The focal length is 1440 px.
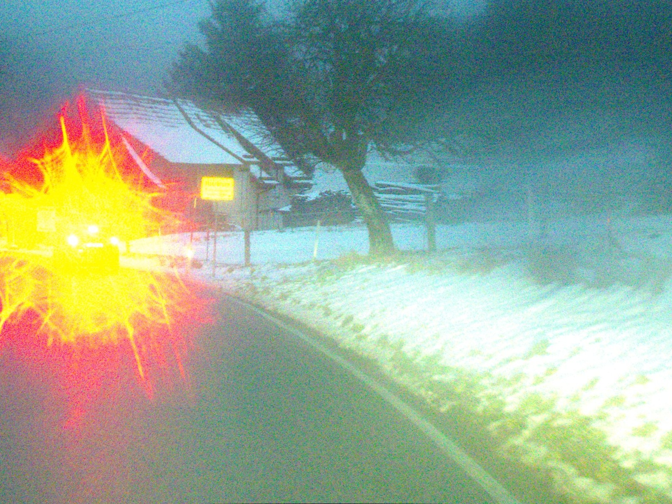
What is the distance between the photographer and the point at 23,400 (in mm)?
12938

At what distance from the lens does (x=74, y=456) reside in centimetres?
970

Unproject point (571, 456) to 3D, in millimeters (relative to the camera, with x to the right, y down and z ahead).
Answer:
(1407, 1216, 8623)

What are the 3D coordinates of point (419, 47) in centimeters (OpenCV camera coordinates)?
(157, -383, 2717)

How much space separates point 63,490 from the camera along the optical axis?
8.55 meters

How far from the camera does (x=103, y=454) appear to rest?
32.2 ft

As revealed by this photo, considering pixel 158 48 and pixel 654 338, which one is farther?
pixel 158 48

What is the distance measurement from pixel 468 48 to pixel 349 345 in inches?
425

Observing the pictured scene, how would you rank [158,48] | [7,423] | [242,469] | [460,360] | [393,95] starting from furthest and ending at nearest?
[158,48], [393,95], [460,360], [7,423], [242,469]

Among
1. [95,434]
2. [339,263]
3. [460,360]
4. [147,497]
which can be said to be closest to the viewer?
[147,497]

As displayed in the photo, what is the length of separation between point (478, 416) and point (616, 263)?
3.44 meters

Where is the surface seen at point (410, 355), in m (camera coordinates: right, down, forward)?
(0.80, 1.09, 15.27)

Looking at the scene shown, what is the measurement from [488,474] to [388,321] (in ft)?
32.3

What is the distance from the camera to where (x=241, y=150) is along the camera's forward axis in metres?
40.7

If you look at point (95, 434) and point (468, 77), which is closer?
point (95, 434)

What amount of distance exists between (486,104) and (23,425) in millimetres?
20445

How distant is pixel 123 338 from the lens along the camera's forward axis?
20338 mm

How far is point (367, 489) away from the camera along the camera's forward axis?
8432mm

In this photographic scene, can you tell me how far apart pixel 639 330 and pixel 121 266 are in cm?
3381

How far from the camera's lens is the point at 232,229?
4077 centimetres

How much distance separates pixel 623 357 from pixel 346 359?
6.78 m

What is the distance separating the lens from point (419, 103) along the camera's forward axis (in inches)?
1096
